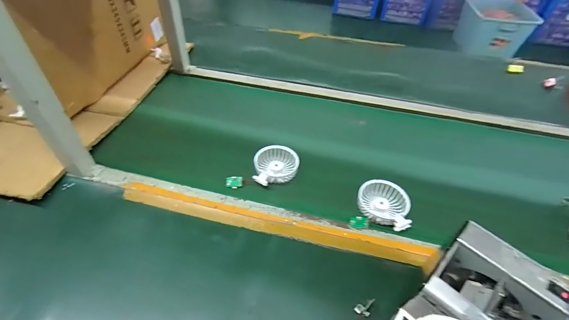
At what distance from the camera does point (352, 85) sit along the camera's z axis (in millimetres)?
907

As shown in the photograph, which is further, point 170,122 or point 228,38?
point 228,38

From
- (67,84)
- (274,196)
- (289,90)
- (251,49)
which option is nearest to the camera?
(67,84)

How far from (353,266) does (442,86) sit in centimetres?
82.2

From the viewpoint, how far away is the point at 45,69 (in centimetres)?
54.9

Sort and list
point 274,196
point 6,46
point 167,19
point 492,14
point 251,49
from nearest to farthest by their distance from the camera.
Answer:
point 6,46
point 167,19
point 274,196
point 251,49
point 492,14

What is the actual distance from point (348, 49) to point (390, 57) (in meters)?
0.153

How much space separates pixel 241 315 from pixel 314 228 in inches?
7.38

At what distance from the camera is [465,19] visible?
2250 millimetres

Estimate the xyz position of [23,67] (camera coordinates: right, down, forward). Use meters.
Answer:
(-0.392, -0.138, 0.421)

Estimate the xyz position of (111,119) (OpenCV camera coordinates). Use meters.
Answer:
(-0.426, -0.098, 0.695)

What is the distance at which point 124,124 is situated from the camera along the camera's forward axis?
0.710 metres

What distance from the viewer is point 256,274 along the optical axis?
467mm

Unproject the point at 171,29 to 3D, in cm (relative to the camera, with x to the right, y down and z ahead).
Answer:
(-30.9, -35.2, 77.9)

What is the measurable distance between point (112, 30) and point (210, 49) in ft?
1.242

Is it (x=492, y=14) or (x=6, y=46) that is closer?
(x=6, y=46)

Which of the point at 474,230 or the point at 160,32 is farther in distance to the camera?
the point at 160,32

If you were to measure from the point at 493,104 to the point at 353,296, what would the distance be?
85.5 cm

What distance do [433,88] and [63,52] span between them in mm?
1085

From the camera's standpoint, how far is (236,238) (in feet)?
1.662

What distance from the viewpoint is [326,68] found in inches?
45.18

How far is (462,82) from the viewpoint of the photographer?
0.995 meters

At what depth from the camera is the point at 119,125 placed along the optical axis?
0.702 meters
